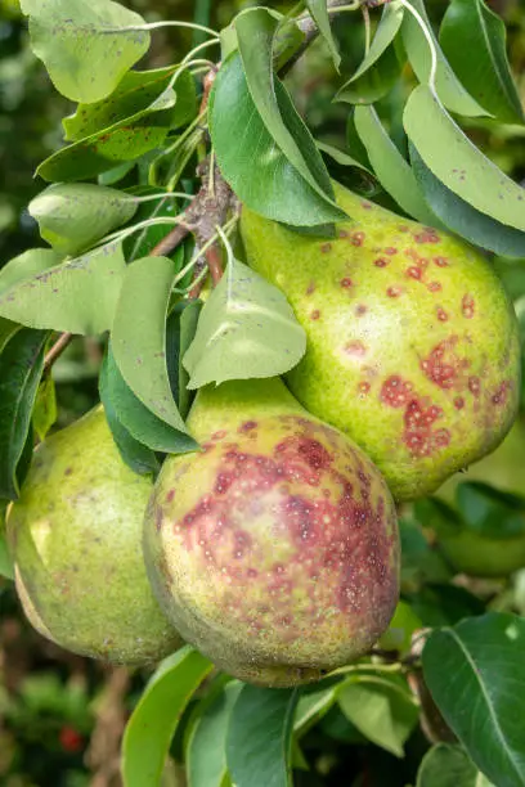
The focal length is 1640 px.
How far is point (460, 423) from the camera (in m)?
0.486
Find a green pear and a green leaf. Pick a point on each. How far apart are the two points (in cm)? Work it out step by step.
Green pear: at (398, 338), depth ~ 48.3 cm
Green leaf: at (269, 100), depth ~ 47.3 cm
Offset across the image ~ 7.8 cm
Depth offset = 48.3 - 47.3 = 1.0 cm
Distance = sqrt(offset across the image**2 + depth offset**2) = sqrt(7.8**2 + 1.0**2) = 7.9 cm
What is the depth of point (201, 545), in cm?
45.4
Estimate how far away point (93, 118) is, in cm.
53.3
